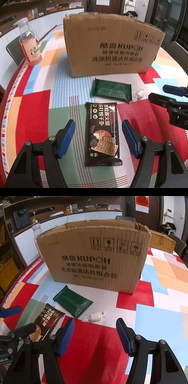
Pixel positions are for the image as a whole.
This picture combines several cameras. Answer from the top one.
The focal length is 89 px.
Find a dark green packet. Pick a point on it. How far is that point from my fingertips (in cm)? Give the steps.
Where the fingertips would meet: pixel (98, 121), depth ~ 13.1 cm
Dark green packet: pixel (112, 91), depth ~ 19.8 cm
Forward = object depth - fingertip depth = 19.8 - 13.1 = 6.7 cm
Right of the fingertips ~ 3.0 cm
Down from the fingertips ~ -5.1 cm
Distance = sqrt(forward**2 + right**2 + down**2) = sqrt(6.7**2 + 3.0**2 + (-5.1)**2) = 8.9 cm
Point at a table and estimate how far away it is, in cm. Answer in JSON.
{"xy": [31, 115], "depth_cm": 16.1}
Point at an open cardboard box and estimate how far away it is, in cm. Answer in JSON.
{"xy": [111, 47], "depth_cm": 16.4}
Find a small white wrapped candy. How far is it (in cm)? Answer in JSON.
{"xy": [139, 94], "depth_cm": 20.5}
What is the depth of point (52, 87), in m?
0.208
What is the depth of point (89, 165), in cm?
11.6
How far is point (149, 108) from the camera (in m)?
0.188
